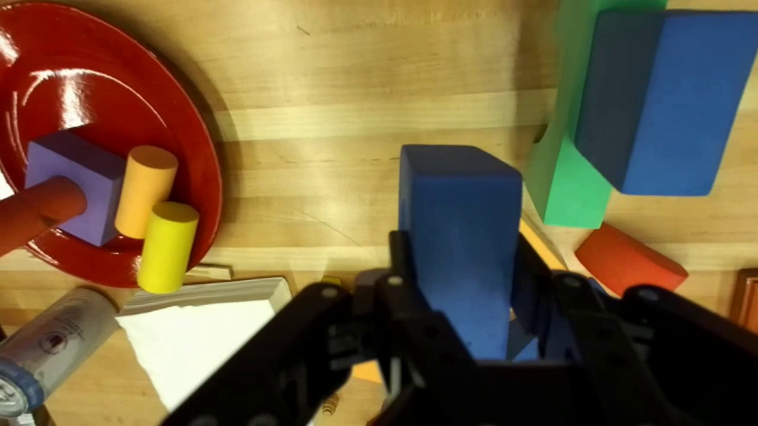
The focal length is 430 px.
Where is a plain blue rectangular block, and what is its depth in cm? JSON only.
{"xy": [680, 113], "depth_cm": 17.4}
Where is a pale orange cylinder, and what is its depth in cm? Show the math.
Pixel: (147, 193)
Edge pixels: (137, 238), (155, 146)
Span in pixels = √((155 − 137)² + (238 − 146)²) = 94 px
Physical span ≈ 8.2 cm
Distance = focal length × physical span / span in pixels = 430 × 8.2 / 94 = 37.5 cm
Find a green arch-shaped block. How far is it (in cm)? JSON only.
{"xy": [565, 177], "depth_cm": 26.5}
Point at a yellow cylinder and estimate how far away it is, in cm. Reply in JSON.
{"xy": [168, 248], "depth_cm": 36.4}
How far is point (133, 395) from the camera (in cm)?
53.8
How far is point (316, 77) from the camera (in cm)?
33.8
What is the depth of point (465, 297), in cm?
15.2
